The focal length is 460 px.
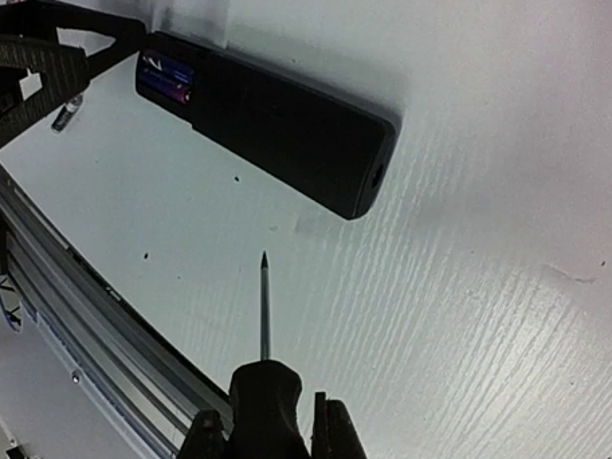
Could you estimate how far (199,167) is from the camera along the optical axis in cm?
22.6

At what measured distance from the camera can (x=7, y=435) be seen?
2.298ft

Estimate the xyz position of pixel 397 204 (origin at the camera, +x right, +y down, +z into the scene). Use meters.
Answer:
(0.034, -0.009, 0.166)

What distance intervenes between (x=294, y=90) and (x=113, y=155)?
0.161 m

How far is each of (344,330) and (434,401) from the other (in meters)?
0.049

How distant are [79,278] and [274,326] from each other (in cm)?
20.3

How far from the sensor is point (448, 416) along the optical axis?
17.0 cm

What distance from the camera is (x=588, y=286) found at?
0.130m

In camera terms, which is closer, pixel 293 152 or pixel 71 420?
pixel 293 152

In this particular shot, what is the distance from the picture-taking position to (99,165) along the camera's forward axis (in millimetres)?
288

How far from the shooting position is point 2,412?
0.674 meters

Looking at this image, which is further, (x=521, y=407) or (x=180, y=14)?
(x=180, y=14)

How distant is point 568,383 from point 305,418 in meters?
0.126

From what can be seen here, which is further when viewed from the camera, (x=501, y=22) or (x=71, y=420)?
(x=71, y=420)

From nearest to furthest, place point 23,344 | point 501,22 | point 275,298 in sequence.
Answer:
point 501,22, point 275,298, point 23,344

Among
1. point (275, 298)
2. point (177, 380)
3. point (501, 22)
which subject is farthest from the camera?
point (177, 380)

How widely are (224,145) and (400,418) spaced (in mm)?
140

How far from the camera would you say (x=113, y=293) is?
1.017 ft

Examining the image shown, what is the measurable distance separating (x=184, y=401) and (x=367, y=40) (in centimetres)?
22.8

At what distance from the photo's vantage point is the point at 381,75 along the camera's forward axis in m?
0.159

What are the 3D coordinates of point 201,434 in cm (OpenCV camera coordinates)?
(-1.9, 3.9, 8.1)

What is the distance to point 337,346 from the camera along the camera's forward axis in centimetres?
19.6

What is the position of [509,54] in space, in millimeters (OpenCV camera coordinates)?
(66, -54, 131)
